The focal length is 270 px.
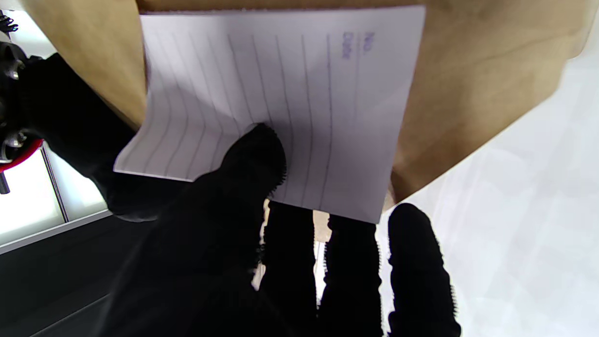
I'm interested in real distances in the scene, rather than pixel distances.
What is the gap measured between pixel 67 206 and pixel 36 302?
34.51 inches

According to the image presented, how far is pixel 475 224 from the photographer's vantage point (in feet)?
1.332

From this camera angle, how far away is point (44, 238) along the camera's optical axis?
8.014 feet

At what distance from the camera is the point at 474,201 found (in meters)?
0.404

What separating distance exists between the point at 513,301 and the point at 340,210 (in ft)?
1.396

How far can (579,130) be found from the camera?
0.317 m

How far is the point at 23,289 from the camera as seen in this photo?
2.158m

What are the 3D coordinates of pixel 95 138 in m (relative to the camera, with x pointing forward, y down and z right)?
(0.130, -0.015, -0.103)

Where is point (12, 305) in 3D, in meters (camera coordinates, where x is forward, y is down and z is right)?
(2.066, 1.148, -2.402)

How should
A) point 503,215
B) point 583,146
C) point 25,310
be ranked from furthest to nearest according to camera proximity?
point 25,310 → point 503,215 → point 583,146

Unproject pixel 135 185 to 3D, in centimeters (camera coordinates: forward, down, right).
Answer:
(13.6, 0.9, -8.6)

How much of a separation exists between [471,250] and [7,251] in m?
3.466

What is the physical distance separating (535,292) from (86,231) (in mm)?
3477

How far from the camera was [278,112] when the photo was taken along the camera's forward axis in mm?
109

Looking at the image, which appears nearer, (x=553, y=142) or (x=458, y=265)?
(x=553, y=142)

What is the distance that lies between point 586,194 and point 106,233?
3521 mm

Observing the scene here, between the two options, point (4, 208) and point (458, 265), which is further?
point (4, 208)

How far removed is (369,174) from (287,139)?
3.8 centimetres

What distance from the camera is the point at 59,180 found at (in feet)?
8.085

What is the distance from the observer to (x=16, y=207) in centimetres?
226.6

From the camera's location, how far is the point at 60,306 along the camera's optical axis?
2230 millimetres

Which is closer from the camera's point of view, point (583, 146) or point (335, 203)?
point (335, 203)

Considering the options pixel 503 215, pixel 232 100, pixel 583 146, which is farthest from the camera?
pixel 503 215
